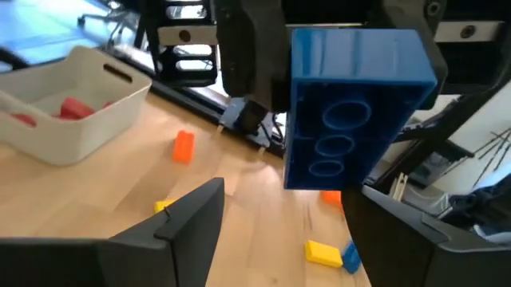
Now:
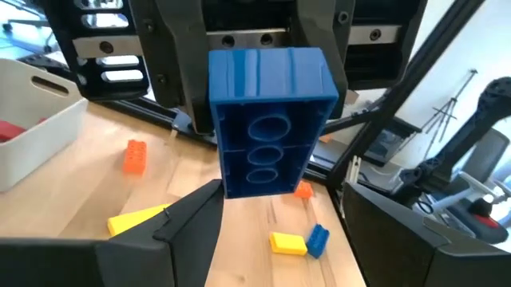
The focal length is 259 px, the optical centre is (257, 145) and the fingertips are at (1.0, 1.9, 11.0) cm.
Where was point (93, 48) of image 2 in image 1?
[174, 36]
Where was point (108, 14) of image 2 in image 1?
[188, 6]
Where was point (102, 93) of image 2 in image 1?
[174, 80]
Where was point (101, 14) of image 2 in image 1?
[182, 6]
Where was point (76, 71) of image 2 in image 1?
[156, 57]
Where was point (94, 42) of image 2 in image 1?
[175, 31]
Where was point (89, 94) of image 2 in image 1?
[164, 79]
